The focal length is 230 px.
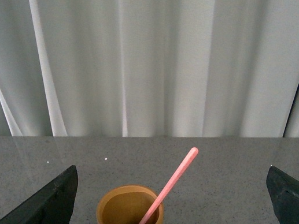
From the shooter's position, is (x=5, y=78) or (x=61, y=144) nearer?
(x=5, y=78)

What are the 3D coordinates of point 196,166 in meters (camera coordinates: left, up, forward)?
(-0.113, -0.132, 0.546)

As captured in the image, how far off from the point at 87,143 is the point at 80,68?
0.207 m

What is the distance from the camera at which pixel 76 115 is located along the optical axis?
643 mm

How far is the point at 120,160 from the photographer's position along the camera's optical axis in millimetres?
571

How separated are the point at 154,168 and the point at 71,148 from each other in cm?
24.0

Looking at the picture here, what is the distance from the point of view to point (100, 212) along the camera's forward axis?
27.8cm

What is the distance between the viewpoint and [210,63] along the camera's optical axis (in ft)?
1.782

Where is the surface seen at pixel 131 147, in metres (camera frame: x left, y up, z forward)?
(0.049, -0.097, 0.622)

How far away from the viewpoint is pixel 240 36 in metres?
0.537

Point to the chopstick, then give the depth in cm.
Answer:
(166, 190), 27.4 cm

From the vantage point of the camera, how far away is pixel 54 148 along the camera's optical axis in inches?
24.44

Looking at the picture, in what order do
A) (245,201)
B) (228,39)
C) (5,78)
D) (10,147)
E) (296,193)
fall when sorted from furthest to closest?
(10,147) → (5,78) → (228,39) → (245,201) → (296,193)

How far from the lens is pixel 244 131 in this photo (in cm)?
66.3

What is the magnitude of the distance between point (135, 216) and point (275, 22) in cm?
49.7

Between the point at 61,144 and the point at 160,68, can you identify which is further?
the point at 61,144

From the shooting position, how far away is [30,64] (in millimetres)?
592

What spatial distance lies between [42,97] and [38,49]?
17.1cm
